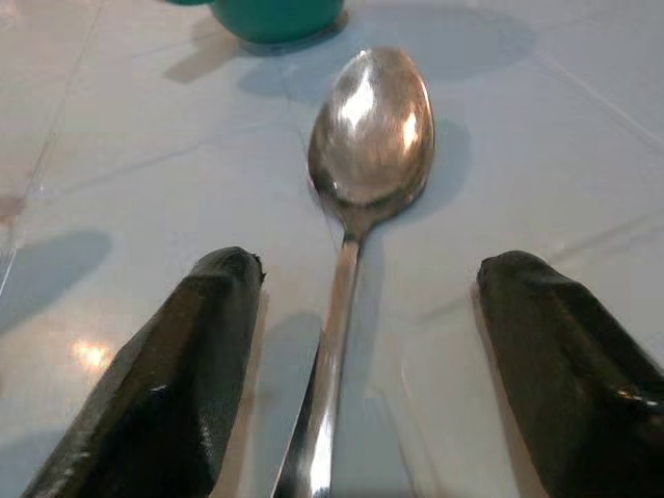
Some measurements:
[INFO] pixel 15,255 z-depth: 13.3 cm
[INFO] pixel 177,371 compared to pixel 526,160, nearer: Pixel 177,371
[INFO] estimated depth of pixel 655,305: 9.5 cm
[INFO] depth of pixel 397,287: 10.8 cm
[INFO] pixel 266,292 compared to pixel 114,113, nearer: Pixel 266,292
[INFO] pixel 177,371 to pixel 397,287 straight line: 6.2 cm
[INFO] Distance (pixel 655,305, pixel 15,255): 17.9 cm
